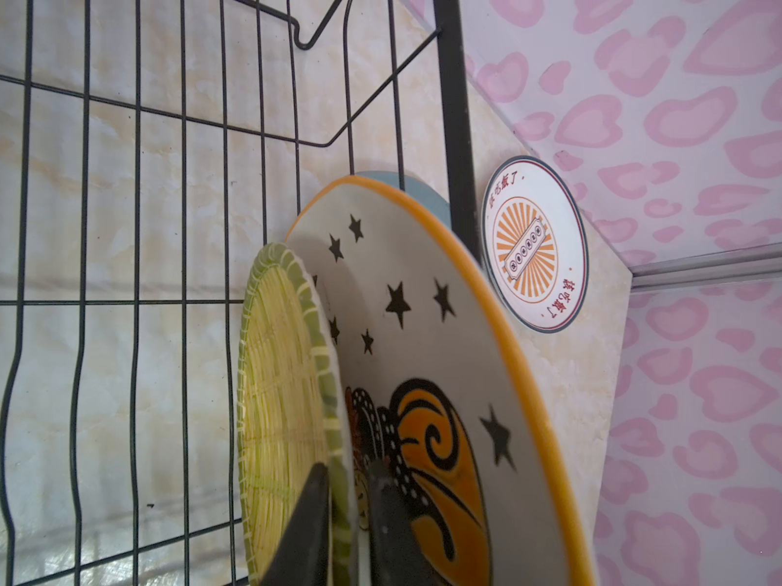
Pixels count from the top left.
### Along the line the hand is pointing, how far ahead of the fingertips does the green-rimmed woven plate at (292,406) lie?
4.8 centimeters

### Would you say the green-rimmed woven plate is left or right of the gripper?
Left

